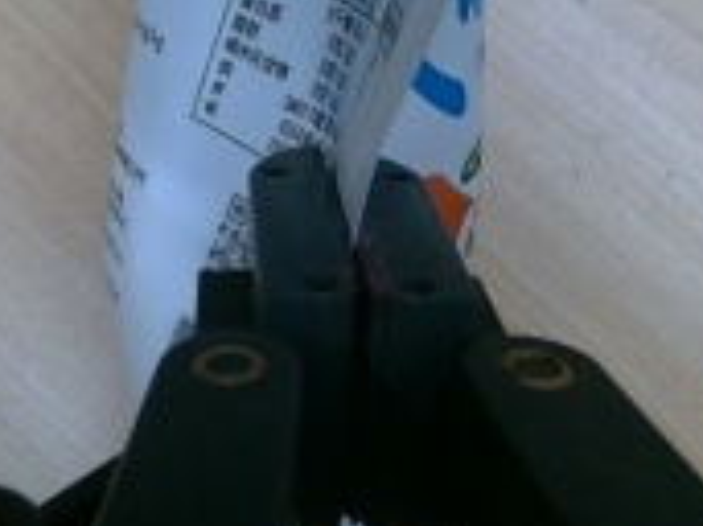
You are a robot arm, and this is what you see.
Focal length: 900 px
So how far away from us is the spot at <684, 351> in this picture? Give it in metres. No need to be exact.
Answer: 0.22
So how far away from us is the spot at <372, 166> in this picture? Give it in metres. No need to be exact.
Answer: 0.10
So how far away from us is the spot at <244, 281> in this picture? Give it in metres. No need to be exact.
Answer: 0.09
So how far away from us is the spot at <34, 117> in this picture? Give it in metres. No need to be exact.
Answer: 0.19
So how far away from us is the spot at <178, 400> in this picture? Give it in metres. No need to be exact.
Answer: 0.07
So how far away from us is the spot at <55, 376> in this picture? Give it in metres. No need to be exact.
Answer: 0.20
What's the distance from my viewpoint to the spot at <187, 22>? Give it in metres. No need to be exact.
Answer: 0.13
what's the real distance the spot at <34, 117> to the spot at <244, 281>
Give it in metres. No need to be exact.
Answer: 0.12
